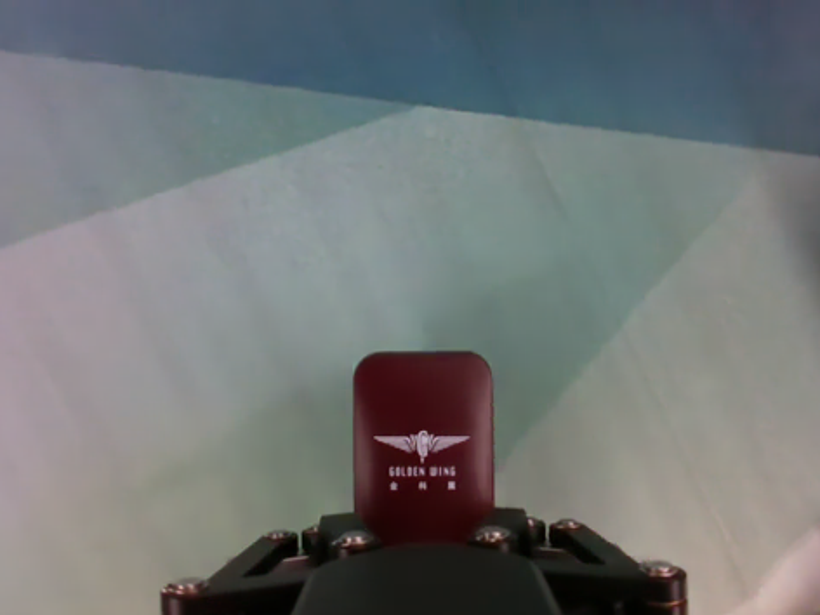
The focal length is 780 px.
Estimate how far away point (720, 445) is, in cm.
33.9
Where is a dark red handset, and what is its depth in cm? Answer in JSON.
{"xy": [424, 457], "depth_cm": 17.5}
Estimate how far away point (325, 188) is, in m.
0.322
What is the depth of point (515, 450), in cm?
33.8
